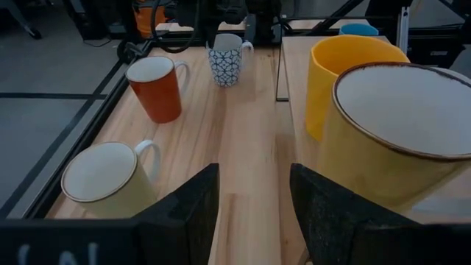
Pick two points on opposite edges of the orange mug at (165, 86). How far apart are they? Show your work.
True size ≈ 13.4 cm
Opposite edges: (148, 56), (181, 113)
Apparent size = sqrt((181 - 148)^2 + (113 - 56)^2) = 66 px
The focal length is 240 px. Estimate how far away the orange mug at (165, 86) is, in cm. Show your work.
Distance from the camera = focal length * true size / apparent size = 240 * 13.4 / 66 = 48.7 cm
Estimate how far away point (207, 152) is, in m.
0.471
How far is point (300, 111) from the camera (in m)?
0.324
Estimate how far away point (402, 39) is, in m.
0.636
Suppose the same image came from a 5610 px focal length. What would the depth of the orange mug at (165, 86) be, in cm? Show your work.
Distance from the camera = focal length * true size / apparent size = 5610 * 13.4 / 66 = 1139.0 cm
